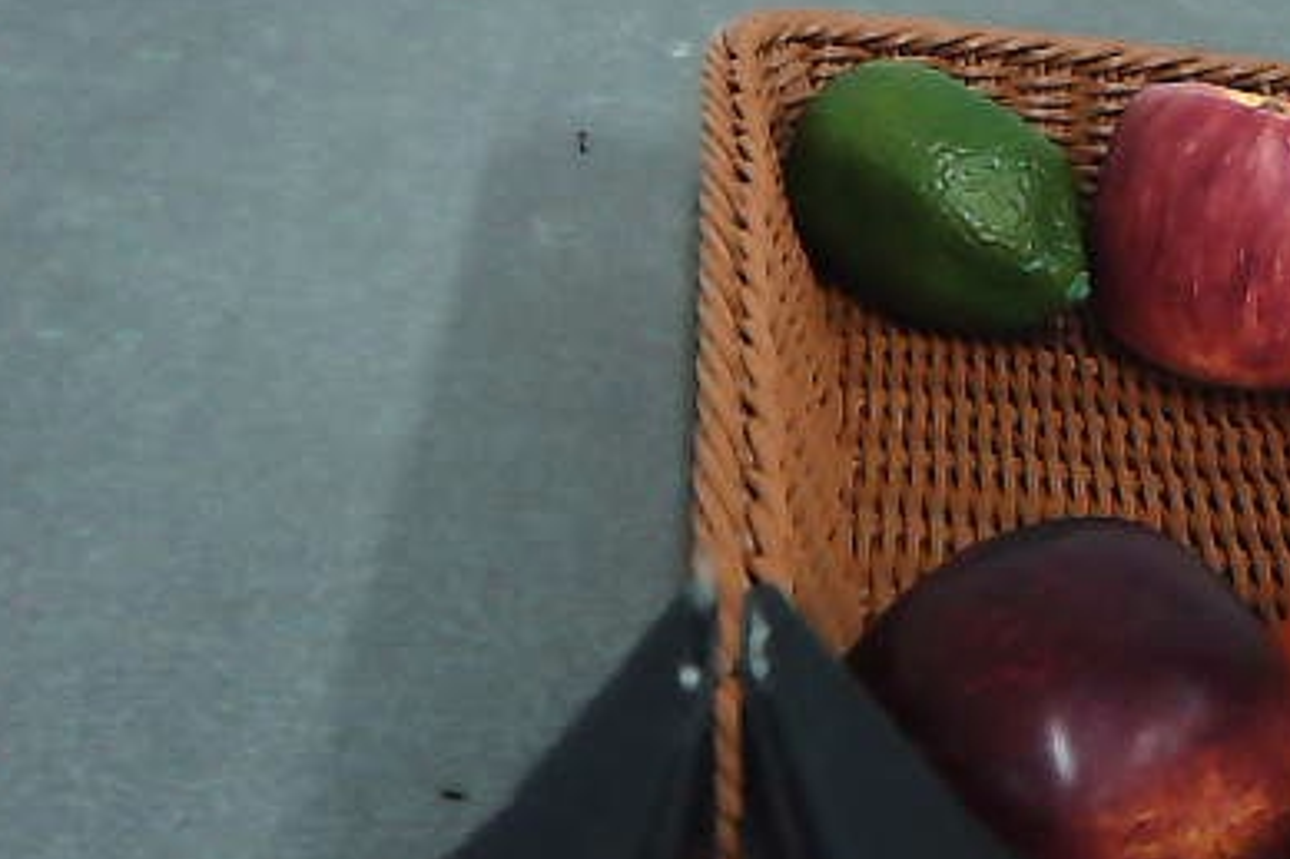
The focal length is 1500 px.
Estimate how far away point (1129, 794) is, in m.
0.20
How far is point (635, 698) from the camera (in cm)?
10.4
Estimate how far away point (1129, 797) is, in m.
0.20
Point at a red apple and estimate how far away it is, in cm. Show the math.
Pixel: (1248, 223)
Edge pixels: (1223, 384), (1269, 99)
Size in the image = sqrt((1269 - 1223)^2 + (384 - 99)^2) = 289 px
True size ≈ 6.6 cm
Depth = focal length * true size / size in the image = 1500 * 6.6 / 289 = 34.3 cm
